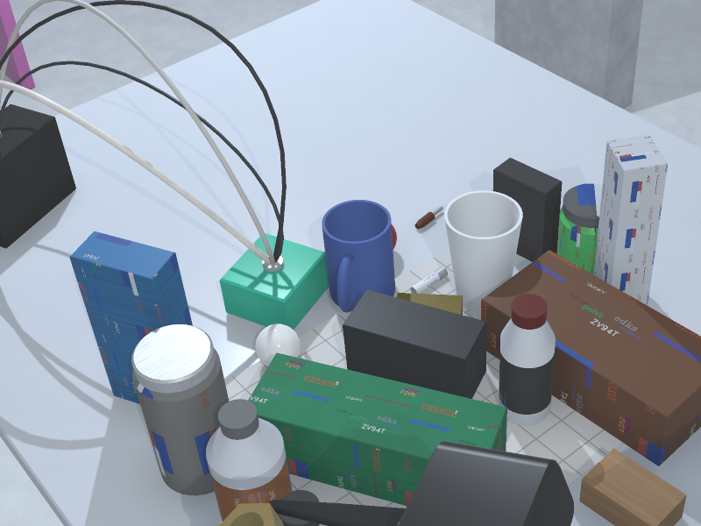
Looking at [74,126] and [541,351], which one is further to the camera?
[74,126]

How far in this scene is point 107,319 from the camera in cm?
96.2

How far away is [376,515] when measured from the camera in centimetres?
55.1

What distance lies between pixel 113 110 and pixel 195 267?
355 millimetres

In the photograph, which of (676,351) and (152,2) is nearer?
(676,351)

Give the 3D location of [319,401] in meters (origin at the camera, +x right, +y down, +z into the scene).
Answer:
(-0.026, 0.117, 0.922)

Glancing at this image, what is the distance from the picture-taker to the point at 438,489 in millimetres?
525

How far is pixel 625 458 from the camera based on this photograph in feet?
2.973

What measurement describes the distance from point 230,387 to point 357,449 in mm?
192

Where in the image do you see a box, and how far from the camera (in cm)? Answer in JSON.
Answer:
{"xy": [415, 344], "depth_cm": 97.1}

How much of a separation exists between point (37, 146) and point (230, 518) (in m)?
0.750

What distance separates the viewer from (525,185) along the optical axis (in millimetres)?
1087

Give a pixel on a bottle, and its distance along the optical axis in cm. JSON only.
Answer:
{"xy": [527, 361], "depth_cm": 92.4}

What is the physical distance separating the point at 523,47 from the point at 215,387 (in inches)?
70.72

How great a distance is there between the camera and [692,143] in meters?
2.323

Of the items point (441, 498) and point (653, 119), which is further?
point (653, 119)

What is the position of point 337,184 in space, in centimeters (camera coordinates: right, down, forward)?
(-1.5, -9.1, 126.9)

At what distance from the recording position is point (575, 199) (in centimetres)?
106.3

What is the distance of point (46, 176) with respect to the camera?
1.247 m
